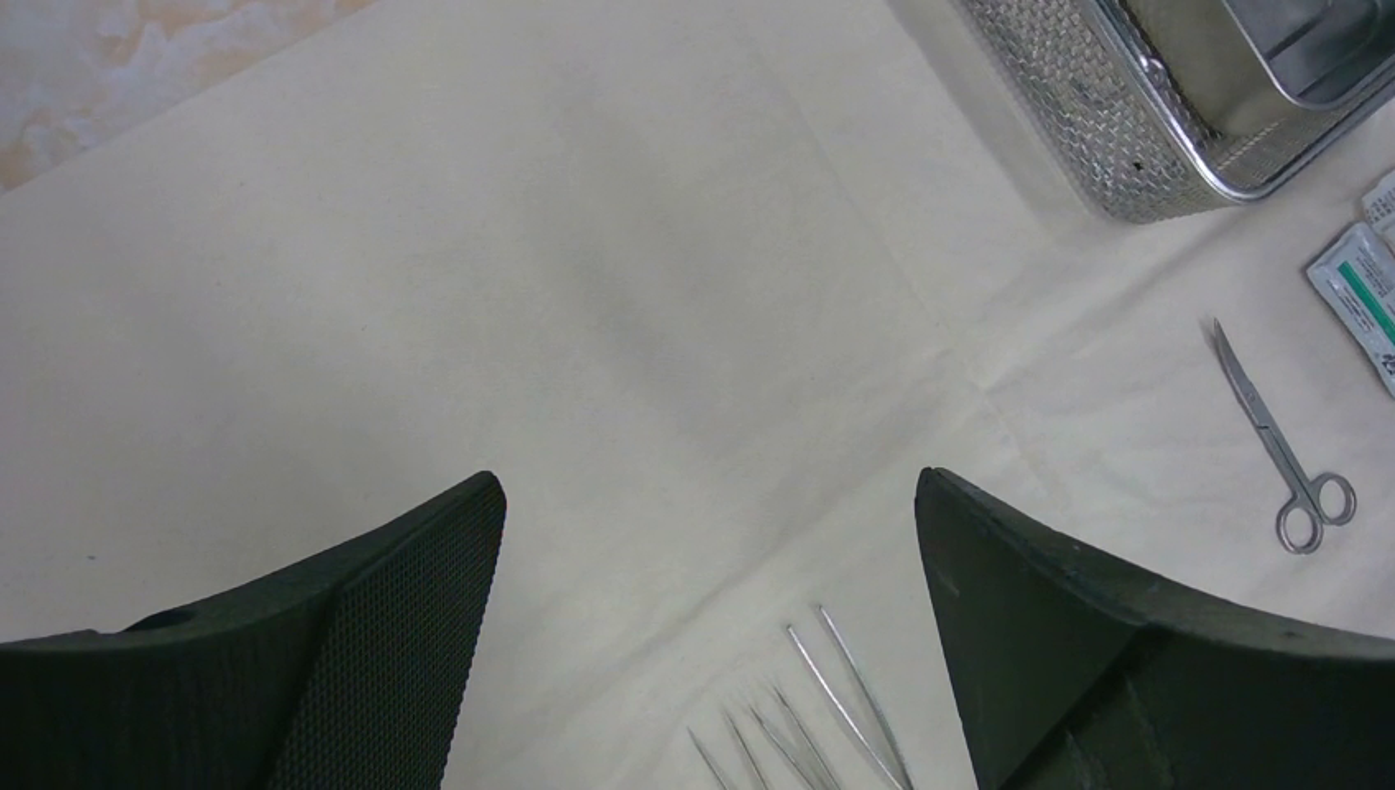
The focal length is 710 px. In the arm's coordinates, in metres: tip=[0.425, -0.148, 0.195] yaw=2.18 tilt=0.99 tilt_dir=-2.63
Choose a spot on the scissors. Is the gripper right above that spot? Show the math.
Scissors: at (1305, 501)
Going straight down, the gripper lands at: (650, 483)
Offset right in the picture ≈ 0.352 m
Offset up in the picture ≈ -0.011 m
Picture right, in the arm's axes = (cos(yaw), sin(yaw)) = (cos(2.18), sin(2.18)) = (-0.572, 0.820)
Picture up, in the arm's axes = (-sin(yaw), cos(yaw)) = (-0.820, -0.572)
Move = offset right × picture right + offset up × picture up = 0.352 × (-0.572, 0.820) + (-0.011) × (-0.820, -0.572) = (-0.192, 0.295) m
Goal = tip + move = (0.425, -0.148) + (-0.192, 0.295) = (0.233, 0.147) m
Length of the move = √((-0.192)² + 0.295²) = 0.352 m
Lined up (within 0.02 m)? 0.352 ≥ 0.02, so no
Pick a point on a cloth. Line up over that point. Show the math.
Cloth: at (665, 255)
Going straight down, the gripper lands at: (650, 483)
Offset right in the picture ≈ 0.005 m
Offset up in the picture ≈ 0.102 m
Picture right, in the arm's axes = (cos(yaw), sin(yaw)) = (cos(2.18), sin(2.18)) = (-0.572, 0.820)
Picture up, in the arm's axes = (-sin(yaw), cos(yaw)) = (-0.820, -0.572)
Move = offset right × picture right + offset up × picture up = 0.005 × (-0.572, 0.820) + 0.102 × (-0.820, -0.572) = (-0.086, -0.054) m
Goal = tip + move = (0.425, -0.148) + (-0.086, -0.054) = (0.339, -0.202) m
Length of the move = √((-0.086)² + (-0.054)²) = 0.102 m
Lined up to begin with (within 0.02 m)? 0.102 ≥ 0.02, so no
